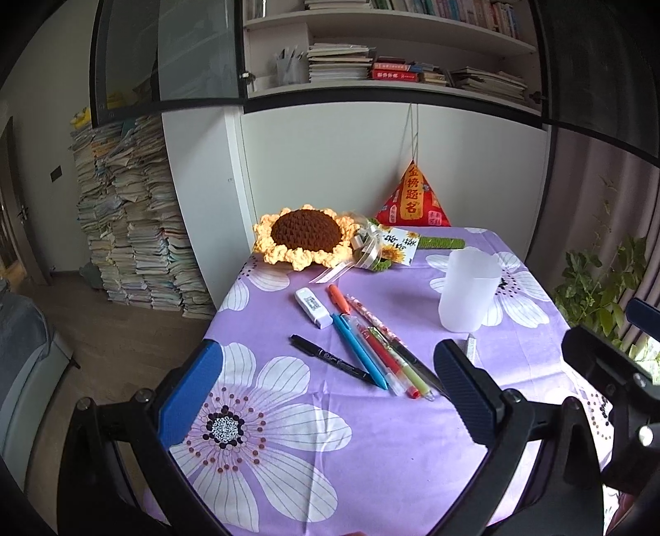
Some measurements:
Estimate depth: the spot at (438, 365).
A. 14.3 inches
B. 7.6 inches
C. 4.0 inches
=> C
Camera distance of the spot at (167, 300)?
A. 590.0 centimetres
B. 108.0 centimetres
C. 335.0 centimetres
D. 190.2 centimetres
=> B
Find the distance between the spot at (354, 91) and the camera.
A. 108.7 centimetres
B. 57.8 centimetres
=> B
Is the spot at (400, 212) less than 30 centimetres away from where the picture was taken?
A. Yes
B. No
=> B
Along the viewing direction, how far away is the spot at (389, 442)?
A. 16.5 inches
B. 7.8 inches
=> B
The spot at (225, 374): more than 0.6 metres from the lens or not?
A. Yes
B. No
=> B
